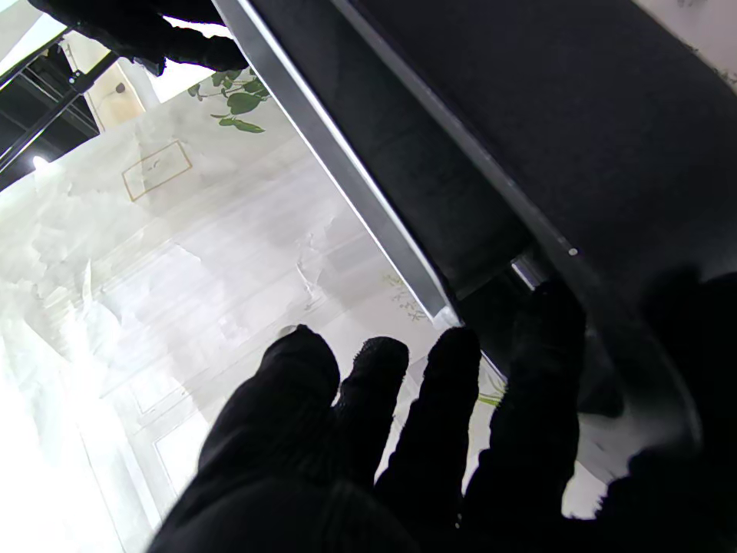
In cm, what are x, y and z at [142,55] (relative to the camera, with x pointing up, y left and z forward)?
(13.0, 13.3, 25.7)

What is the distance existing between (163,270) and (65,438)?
0.294 m

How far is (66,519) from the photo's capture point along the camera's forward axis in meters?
0.608

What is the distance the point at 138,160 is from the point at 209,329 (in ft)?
1.381

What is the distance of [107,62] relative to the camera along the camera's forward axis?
90.6 centimetres

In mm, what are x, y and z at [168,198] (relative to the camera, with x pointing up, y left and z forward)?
(142, 366, 790)

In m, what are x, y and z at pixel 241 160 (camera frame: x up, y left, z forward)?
(0.216, 0.236, 0.803)

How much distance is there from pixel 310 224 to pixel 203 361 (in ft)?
0.890

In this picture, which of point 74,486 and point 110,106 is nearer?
point 74,486

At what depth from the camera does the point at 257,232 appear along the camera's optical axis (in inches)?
28.20

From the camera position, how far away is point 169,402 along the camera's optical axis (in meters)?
0.627

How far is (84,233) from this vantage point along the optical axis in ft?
2.626

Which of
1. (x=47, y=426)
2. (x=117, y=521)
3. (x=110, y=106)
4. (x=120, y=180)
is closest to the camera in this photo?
(x=117, y=521)

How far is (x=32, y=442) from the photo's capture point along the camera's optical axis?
66.3 cm

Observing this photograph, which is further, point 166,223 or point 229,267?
point 166,223

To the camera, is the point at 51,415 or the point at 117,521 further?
the point at 51,415

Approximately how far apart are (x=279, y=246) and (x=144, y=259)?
0.806 feet

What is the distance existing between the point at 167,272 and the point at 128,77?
7.676ft

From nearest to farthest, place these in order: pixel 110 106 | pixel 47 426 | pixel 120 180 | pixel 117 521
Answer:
pixel 117 521 < pixel 47 426 < pixel 120 180 < pixel 110 106

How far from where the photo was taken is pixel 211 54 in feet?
1.004

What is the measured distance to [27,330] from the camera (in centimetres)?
74.0

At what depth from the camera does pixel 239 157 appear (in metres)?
0.808

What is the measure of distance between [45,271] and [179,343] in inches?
13.27
